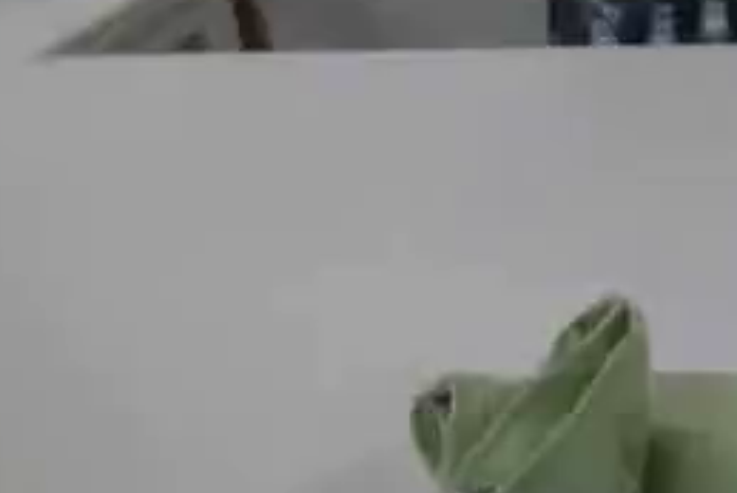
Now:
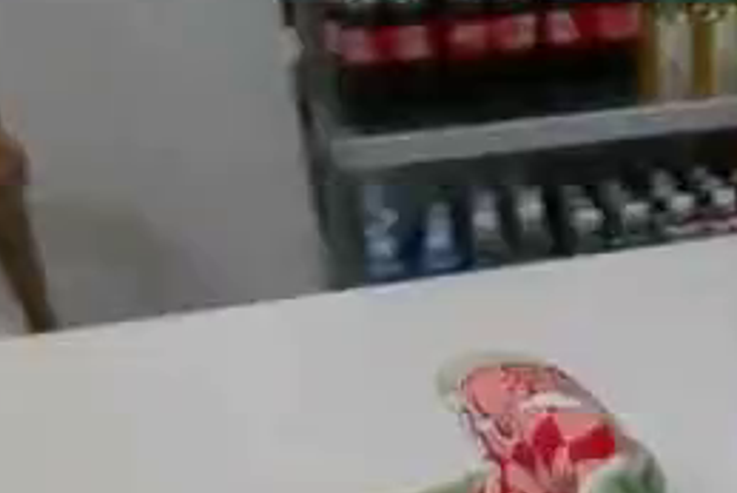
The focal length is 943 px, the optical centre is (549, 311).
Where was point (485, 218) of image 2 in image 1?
[715, 24]
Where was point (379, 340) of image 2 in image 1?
[662, 95]
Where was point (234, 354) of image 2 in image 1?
[515, 90]
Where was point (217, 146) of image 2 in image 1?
out of view
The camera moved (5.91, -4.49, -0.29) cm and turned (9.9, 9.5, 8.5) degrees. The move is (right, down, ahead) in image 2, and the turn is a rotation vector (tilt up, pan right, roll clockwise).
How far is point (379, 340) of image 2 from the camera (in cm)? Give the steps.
Match in image 1: (662, 95)
Lens distortion: small
Without the rotation = (662, 95) rotated by (-9.9, -9.5, -8.5) degrees = (484, 259)
Parallax in x = 484 − 379 = 105 px
Pixels from centre = 484 − 549 = -65 px
Depth = (focal length × move right − pixels from centre × move ahead) ÷ parallax = (943 × 5.91 − (-65) × (-0.29)) ÷ 105 = (5573.13 − 18.85) ÷ 105 = 5554.28 ÷ 105 = 52.9 cm
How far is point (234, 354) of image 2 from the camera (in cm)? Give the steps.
Match in image 1: (515, 90)
Lens distortion: small
Without the rotation = (515, 90) rotated by (-9.9, -9.5, -8.5) degrees = (339, 273)
Parallax in x = 339 − 234 = 105 px
Pixels from centre = 339 − 549 = -210 px
Depth = (focal length × move right − pixels from centre × move ahead) ÷ parallax = (943 × 5.91 − (-210) × (-0.29)) ÷ 105 = (5573.13 − 60.9) ÷ 105 = 5512.23 ÷ 105 = 52.5 cm
